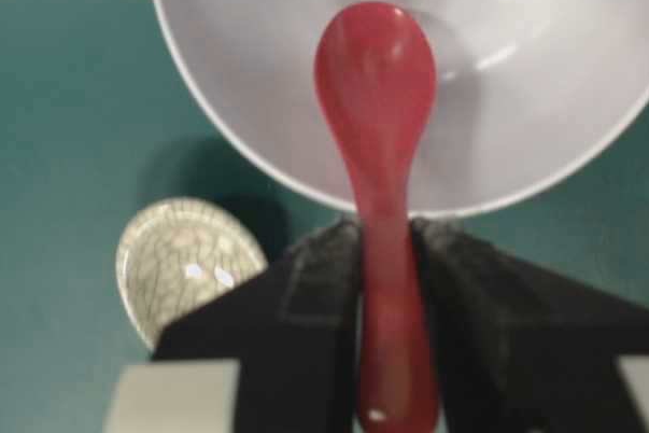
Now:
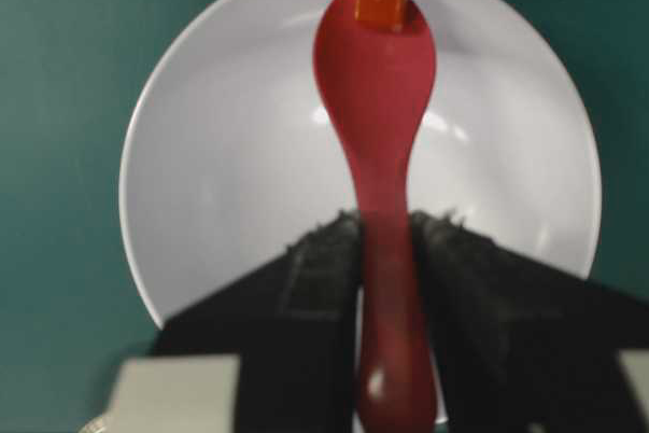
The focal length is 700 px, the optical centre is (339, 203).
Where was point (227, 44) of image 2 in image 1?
out of view
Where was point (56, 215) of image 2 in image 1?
[86, 0]
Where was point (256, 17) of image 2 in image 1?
out of view
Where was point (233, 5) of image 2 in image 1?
out of view
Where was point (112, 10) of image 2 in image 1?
out of view
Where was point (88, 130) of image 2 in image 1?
out of view
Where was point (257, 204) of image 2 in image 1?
out of view
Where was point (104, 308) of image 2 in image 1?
[146, 100]
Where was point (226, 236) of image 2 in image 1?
[268, 11]
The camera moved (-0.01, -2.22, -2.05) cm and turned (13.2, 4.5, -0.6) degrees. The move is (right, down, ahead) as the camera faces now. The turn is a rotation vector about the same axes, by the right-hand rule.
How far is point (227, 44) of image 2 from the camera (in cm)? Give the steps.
In image 1: out of view, so can't triangulate
Depth by eye ≈ 24.0 cm
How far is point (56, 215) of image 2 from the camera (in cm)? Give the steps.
In image 1: (86, 0)
Lens distortion: small
Without the rotation = (86, 0) rotated by (-13.2, -4.5, 0.6) degrees = (35, 160)
Shift in y = 160 - 215 = -55 px
Pixels from centre = 160 - 203 = -43 px
Depth = (focal length · move down - pixels from centre · move ahead) / shift = (700 · (-2.22) - (-43) · (-2.05)) / (-55) = (-1554 - 88.15) / (-55) = -1642.15 / (-55) = 29.9 cm
